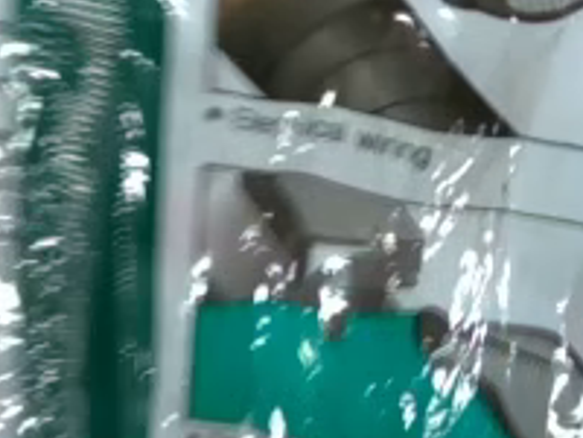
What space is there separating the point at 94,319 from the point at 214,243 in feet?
0.079

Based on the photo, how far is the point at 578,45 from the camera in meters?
0.109

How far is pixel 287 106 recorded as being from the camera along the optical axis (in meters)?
0.120

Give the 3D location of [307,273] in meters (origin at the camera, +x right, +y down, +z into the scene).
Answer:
(0.002, 0.007, 0.130)

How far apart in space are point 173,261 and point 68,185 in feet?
0.059

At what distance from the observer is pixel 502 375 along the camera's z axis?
129 millimetres

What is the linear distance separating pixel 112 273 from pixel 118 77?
0.097 ft

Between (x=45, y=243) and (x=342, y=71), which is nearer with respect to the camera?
(x=342, y=71)

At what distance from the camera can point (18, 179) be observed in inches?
5.30

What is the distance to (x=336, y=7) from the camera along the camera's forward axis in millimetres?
113

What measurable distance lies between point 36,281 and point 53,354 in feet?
0.041

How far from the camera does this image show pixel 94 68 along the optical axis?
125mm

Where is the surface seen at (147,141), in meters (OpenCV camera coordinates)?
(-0.019, -0.010, 0.127)

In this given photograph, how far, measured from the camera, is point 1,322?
0.146 metres

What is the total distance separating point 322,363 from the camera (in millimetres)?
135

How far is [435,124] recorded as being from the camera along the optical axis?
117mm

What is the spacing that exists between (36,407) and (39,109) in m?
0.050

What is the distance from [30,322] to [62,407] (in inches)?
0.59

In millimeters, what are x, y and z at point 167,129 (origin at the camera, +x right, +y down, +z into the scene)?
(-16, -12, 126)
